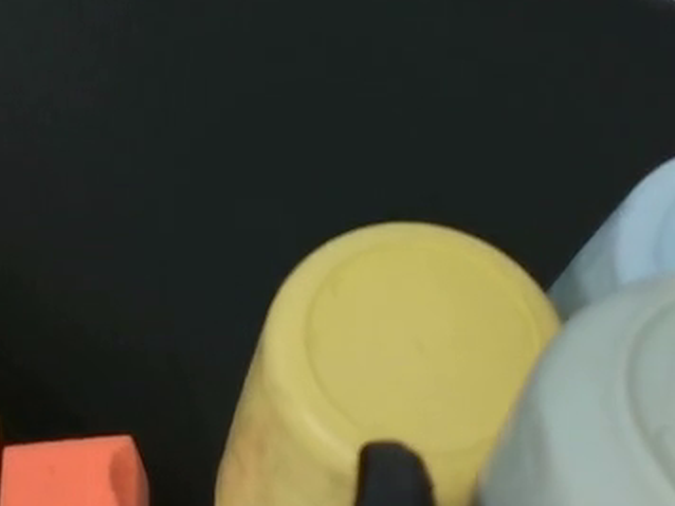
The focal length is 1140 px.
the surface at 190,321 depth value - 0.363m
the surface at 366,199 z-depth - 0.391m
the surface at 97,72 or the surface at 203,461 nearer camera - the surface at 203,461
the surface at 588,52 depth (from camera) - 0.430m
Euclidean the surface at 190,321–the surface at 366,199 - 0.075m
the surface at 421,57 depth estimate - 0.423m
